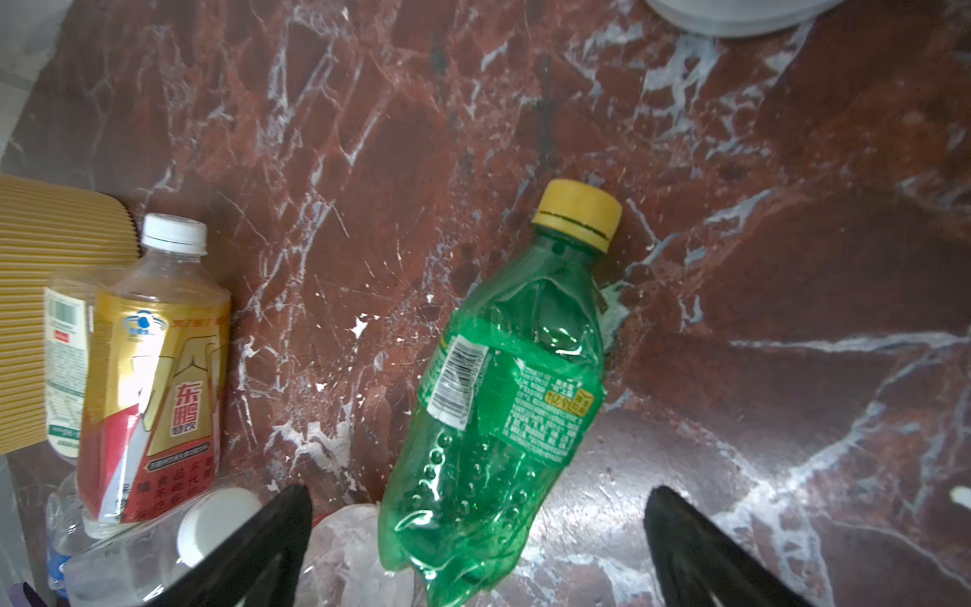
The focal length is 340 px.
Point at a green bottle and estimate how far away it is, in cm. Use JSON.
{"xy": [510, 390], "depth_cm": 13.4}
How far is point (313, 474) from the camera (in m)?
0.225
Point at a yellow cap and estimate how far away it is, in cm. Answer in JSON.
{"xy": [578, 209], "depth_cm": 11.8}
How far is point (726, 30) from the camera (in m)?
0.117
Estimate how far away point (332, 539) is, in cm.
13.9
